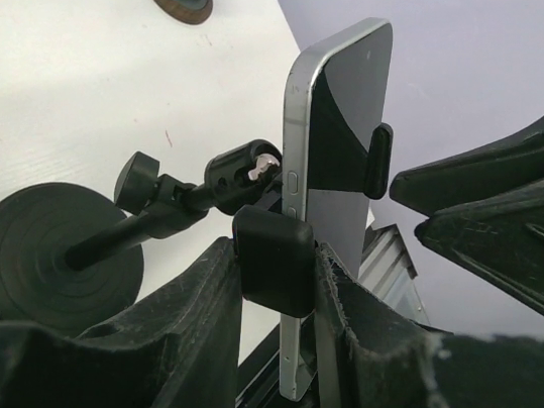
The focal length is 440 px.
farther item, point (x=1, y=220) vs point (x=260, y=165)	point (x=1, y=220)
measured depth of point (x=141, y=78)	40.4 cm
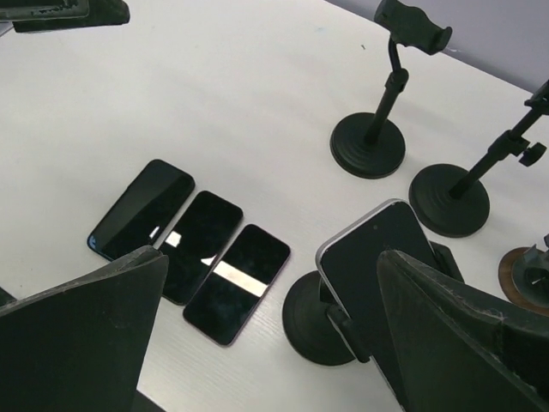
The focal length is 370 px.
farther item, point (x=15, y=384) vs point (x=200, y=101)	point (x=200, y=101)
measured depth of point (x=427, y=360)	10.1 cm
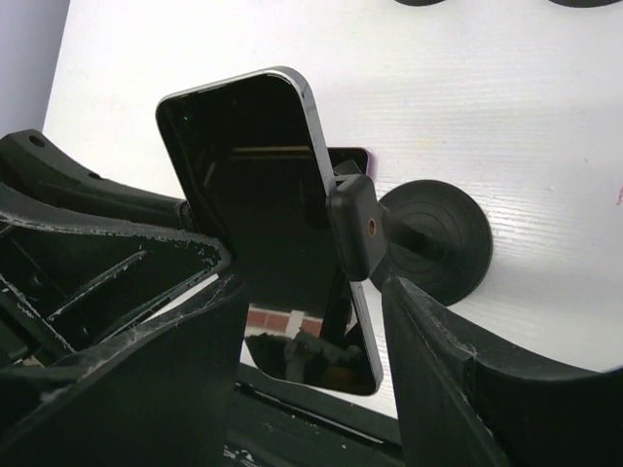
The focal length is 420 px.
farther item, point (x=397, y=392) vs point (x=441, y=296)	point (x=441, y=296)
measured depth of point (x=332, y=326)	17.9 cm
